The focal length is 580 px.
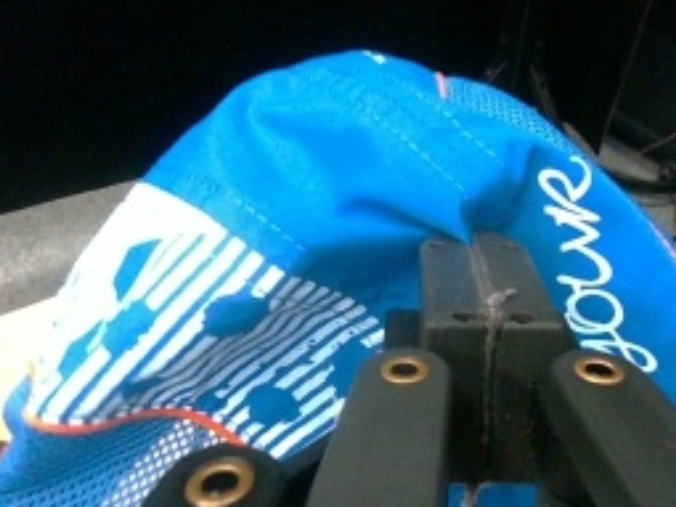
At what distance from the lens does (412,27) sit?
1428 mm

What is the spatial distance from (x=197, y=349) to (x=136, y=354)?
0.01 meters

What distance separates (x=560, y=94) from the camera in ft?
4.91

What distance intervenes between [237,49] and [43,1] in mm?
375

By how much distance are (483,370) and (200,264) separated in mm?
68

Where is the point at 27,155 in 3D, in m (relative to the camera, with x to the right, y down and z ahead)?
(-0.670, -0.215, 1.349)

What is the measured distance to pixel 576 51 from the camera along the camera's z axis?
1.40 meters

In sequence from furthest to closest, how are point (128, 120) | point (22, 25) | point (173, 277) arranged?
point (128, 120)
point (22, 25)
point (173, 277)

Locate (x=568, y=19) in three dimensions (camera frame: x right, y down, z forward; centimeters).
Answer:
(57.6, -58.3, 137.3)

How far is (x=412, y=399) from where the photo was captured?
0.227ft

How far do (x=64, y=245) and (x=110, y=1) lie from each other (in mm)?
584

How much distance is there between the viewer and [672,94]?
129.0cm

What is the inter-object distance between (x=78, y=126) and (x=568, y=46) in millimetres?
1181

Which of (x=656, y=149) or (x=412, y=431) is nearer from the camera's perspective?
(x=412, y=431)

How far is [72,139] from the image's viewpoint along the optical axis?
135.7cm

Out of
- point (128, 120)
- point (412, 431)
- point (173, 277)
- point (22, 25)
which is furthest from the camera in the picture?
point (128, 120)

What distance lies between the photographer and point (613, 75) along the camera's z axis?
1.34 metres

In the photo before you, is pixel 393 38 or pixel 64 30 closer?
pixel 64 30

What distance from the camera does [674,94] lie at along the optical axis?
1.29 metres

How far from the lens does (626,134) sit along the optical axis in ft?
4.79

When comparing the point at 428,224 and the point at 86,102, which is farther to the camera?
the point at 86,102

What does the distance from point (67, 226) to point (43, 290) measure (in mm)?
200

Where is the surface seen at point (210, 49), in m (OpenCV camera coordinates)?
(-0.276, -0.453, 1.319)
